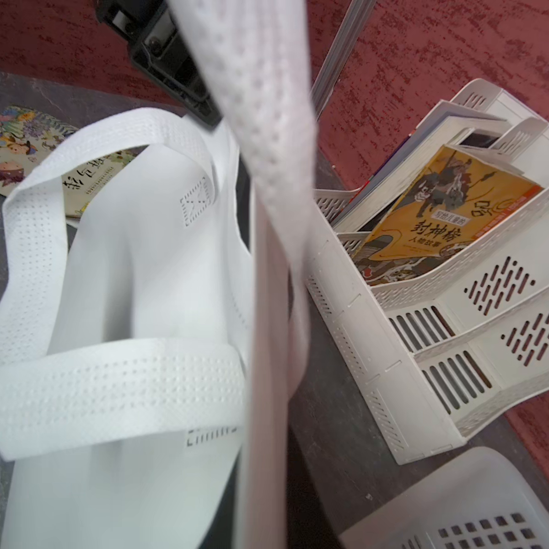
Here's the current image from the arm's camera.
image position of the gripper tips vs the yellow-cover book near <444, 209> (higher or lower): lower
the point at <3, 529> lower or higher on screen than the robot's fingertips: lower
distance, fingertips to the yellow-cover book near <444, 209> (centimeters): 35
